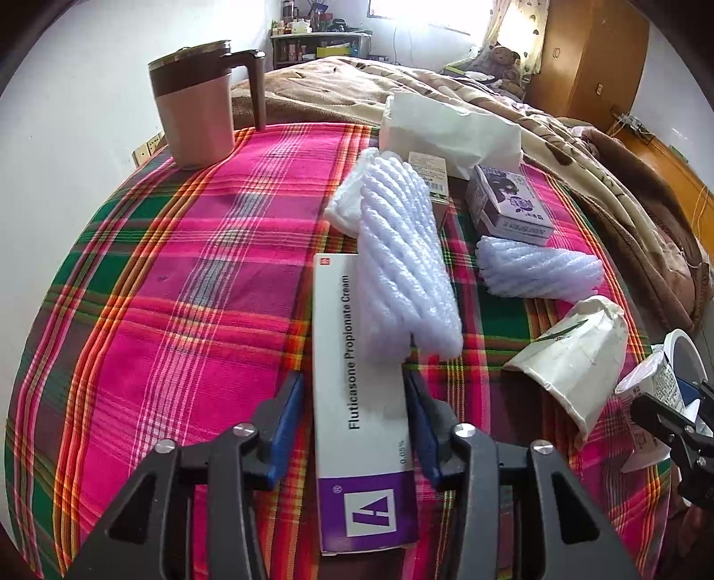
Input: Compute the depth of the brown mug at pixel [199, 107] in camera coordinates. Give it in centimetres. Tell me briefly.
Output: Somewhere near 17.6 cm.
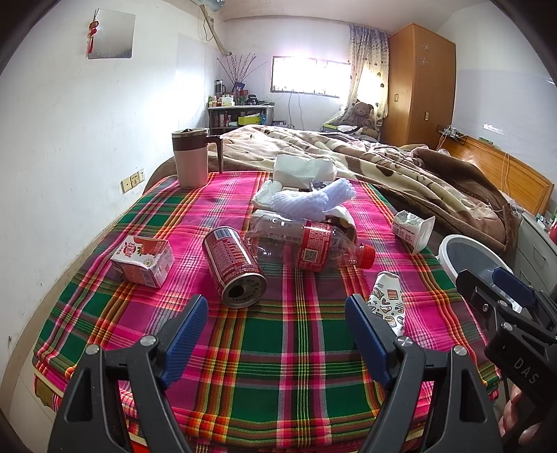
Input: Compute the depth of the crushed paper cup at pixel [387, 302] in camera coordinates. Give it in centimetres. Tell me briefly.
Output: Somewhere near 19.1 cm.
